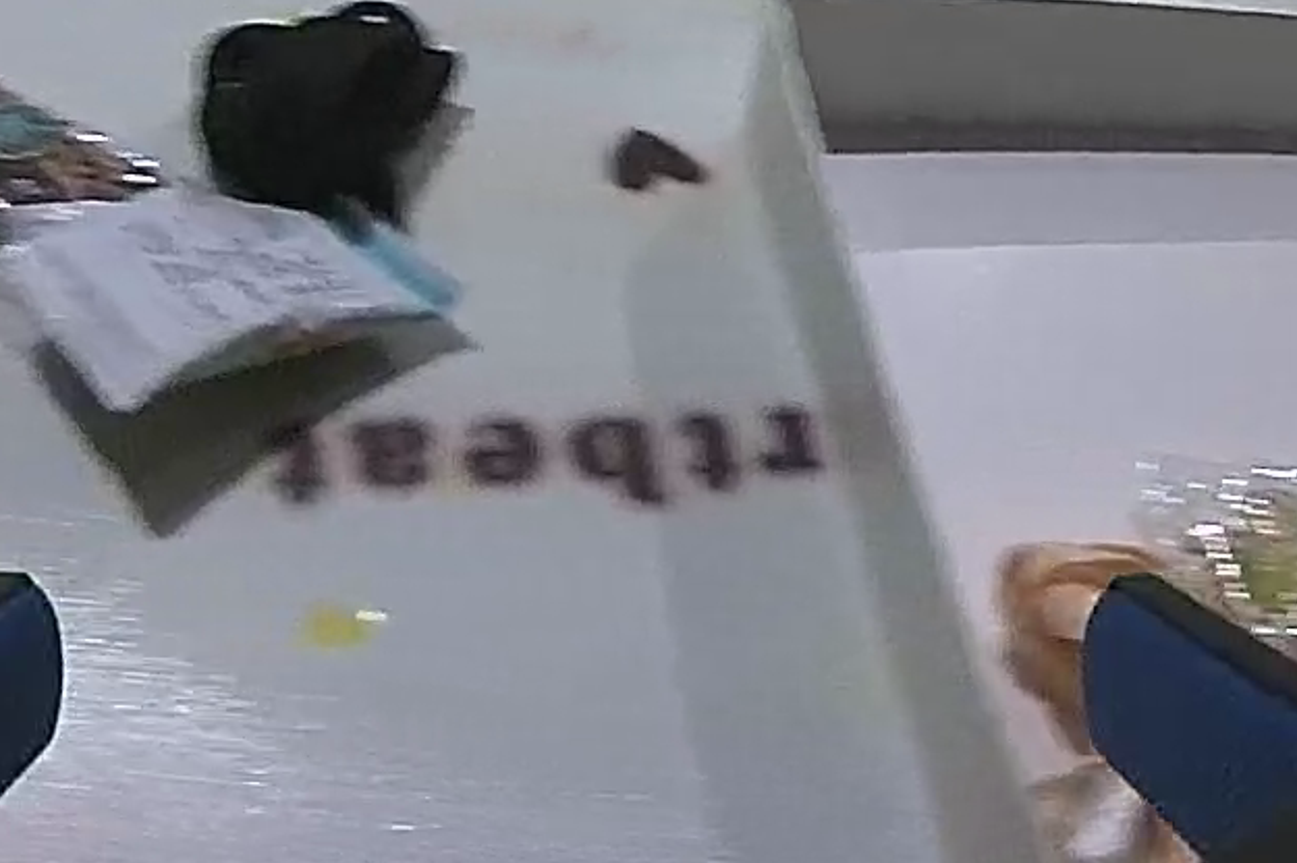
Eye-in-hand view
Prompt: Would the horizontal pixel coordinate of the centre be smaller than that of the black scrunchie? Answer in JSON.
Response: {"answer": "no"}

Prompt: When adding a border on one side to centre the black scrunchie, which side gets the border, right or left? Answer in JSON.
Response: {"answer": "left"}

